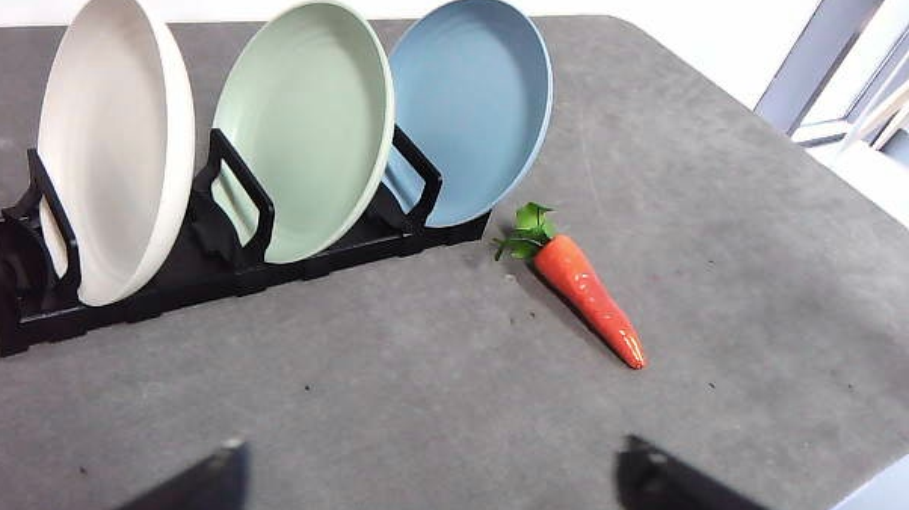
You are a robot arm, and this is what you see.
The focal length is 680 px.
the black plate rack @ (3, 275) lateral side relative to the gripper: left
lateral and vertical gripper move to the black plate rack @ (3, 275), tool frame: 26 centimeters to the left, then 5 centimeters down
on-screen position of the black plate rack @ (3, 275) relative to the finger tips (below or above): above
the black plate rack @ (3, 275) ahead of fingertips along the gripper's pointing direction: 29 centimeters
